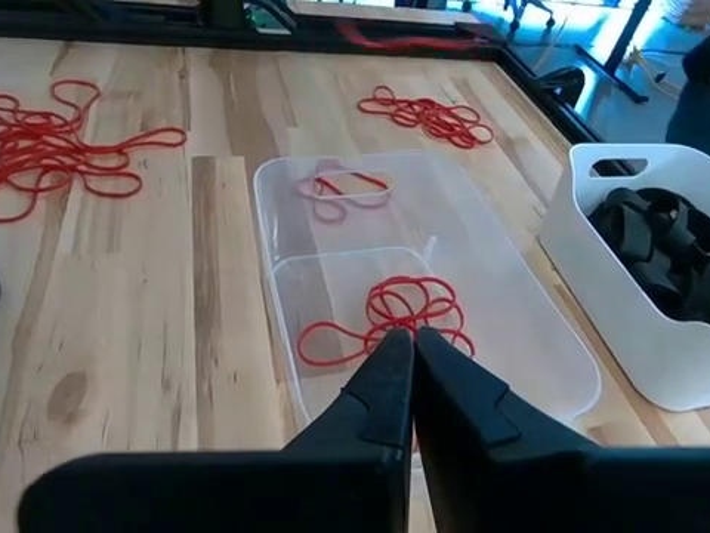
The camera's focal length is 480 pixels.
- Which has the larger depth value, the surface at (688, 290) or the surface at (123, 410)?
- The surface at (688, 290).
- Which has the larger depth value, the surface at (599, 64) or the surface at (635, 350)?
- The surface at (599, 64).
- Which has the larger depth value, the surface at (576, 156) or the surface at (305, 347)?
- The surface at (576, 156).
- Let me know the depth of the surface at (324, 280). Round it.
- Around 34 centimetres.
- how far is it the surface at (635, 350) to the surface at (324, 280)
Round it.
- Around 21 centimetres.
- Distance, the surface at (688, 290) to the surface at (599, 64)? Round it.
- Around 351 centimetres.
